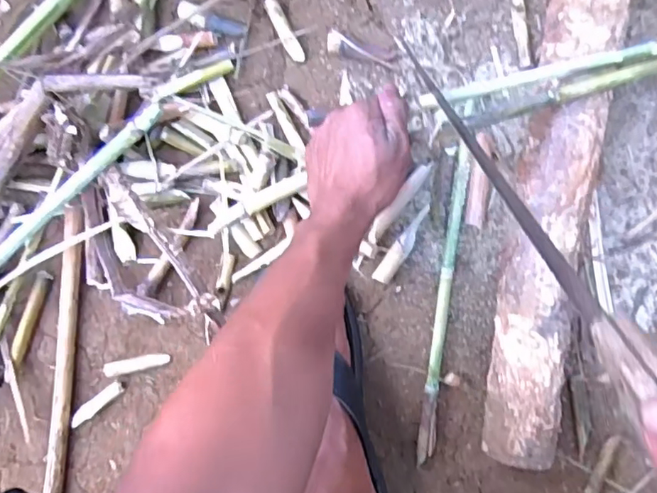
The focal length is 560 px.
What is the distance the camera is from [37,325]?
1.959 ft

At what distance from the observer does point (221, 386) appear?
0.925 ft

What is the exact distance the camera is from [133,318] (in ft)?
1.906

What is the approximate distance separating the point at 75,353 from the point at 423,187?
395mm

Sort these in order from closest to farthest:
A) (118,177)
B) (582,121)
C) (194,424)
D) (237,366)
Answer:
(194,424)
(237,366)
(582,121)
(118,177)

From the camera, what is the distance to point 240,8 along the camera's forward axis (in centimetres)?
54.6

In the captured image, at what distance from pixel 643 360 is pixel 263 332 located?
0.188 m

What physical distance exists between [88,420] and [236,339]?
37.0cm

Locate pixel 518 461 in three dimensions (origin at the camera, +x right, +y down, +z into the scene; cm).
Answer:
(15.9, 18.0, 46.9)

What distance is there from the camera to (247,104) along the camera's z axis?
550 mm

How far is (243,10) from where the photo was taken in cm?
54.6

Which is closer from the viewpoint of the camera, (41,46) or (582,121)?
(582,121)

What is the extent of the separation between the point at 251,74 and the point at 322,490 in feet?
1.248

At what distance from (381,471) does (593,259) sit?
0.279 meters

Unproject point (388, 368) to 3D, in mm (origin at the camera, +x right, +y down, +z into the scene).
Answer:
(58, 118, 541)

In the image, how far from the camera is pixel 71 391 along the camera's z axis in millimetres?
588

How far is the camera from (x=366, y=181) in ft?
1.361

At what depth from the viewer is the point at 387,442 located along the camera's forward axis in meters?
0.544

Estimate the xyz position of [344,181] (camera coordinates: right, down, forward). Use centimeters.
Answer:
(1.2, -4.9, 41.8)

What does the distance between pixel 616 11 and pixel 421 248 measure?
252 mm

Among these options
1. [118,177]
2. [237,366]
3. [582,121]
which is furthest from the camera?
[118,177]

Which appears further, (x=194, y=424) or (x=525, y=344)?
(x=525, y=344)
